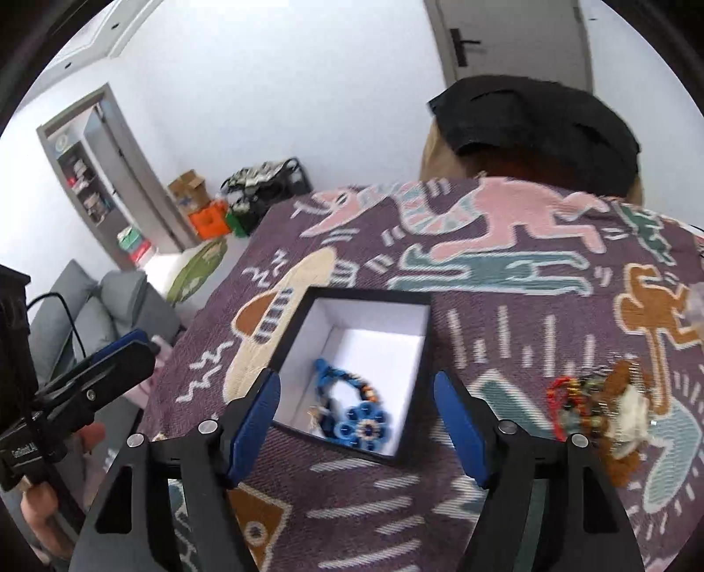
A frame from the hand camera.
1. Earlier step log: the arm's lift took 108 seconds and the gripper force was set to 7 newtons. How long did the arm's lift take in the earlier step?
The arm's lift took 108 seconds.
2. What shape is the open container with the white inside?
It is a shallow rectangular box.
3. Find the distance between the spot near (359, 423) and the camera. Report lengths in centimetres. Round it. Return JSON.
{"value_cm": 18}
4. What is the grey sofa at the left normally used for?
Sitting on
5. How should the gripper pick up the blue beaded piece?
Grip it gently and lift it slowly so the beads don't snag or break.
